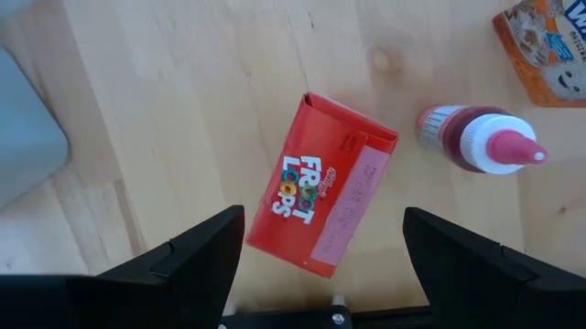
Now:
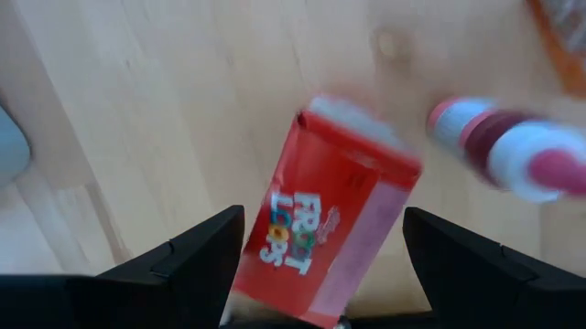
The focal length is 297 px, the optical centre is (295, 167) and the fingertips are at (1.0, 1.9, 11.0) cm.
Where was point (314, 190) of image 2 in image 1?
[316, 153]
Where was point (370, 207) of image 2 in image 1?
[359, 167]
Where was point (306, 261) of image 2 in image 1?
[309, 212]
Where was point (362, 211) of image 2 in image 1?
[352, 170]
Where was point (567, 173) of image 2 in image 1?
[518, 147]
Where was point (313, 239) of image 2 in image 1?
[315, 192]
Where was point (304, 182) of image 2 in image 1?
[308, 146]
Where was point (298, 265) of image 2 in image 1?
[304, 215]
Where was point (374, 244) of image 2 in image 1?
[362, 199]
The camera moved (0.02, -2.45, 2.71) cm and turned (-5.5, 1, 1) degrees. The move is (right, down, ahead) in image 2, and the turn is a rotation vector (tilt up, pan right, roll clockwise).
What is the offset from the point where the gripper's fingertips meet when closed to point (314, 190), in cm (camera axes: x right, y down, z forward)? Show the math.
Same point in image 1: (316, 153)
Lens distortion: small
With the camera's turn undone = (316, 153) rotated by (5.5, -1, -1) degrees = (310, 124)
Disparity in y = 124 − 190 = -66 px
Pixels from centre = 124 − 167 = -43 px
Depth = (focal length × move down − pixels from centre × move ahead) / disparity = (297 × (-2.45) − (-43) × 2.71) / (-66) = (-727.65 − (-116.53)) / (-66) = -611.12 / (-66) = 9.3 cm
Right of the camera = (x − centre x) × depth / focal length = (314 − 295) × 9.3 / 297 = 0.6 cm
Down from the camera = (y − centre y) × depth / focal length = (190 − 167) × 9.3 / 297 = 0.7 cm
From the fingertips = (right, down, depth) − fingertips = (0.6, 0.7, 9.3) − (1.0, 1.9, 11.0) = (-0.4, -1.2, -1.7) cm
If I closed now, would that point be between the fingertips? maybe
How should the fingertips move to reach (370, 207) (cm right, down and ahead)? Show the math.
Same point in image 1: (359, 167)
Lens distortion: small
With the camera's turn undone = (359, 167) rotated by (5.5, -1, -1) degrees = (354, 137)
Disparity in y = 137 − 207 = -70 px
Pixels from centre = 137 − 167 = -30 px
Depth = (focal length × move down − pixels from centre × move ahead) / disparity = (297 × (-2.45) − (-30) × 2.71) / (-70) = (-727.65 − (-81.3)) / (-70) = -646.35 / (-70) = 9.2 cm
Right of the camera = (x − centre x) × depth / focal length = (370 − 295) × 9.2 / 297 = 2.3 cm
Down from the camera = (y − centre y) × depth / focal length = (207 − 167) × 9.2 / 297 = 1.2 cm
From the fingertips = (right, down, depth) − fingertips = (2.3, 1.2, 9.2) − (1.0, 1.9, 11.0) = (1.3, -0.7, -1.8) cm
If I closed now, would that point be between the fingertips? maybe
